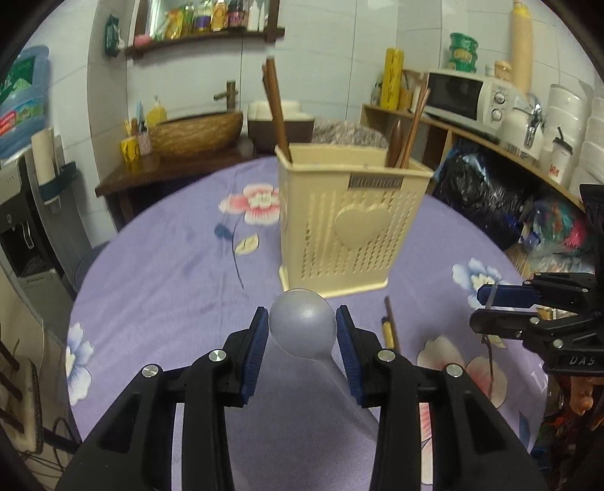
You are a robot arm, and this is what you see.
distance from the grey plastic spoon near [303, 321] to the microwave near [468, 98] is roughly 102.4 centimetres
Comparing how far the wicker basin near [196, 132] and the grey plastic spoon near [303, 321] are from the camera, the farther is the wicker basin.
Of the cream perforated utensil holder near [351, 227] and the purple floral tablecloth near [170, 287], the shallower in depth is the cream perforated utensil holder.
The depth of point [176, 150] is 64.3 centimetres.
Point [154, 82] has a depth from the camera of 70.1 centimetres.
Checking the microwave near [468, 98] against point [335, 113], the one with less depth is the microwave near [468, 98].
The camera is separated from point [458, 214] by 46.3 centimetres.
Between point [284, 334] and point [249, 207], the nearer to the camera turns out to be point [284, 334].
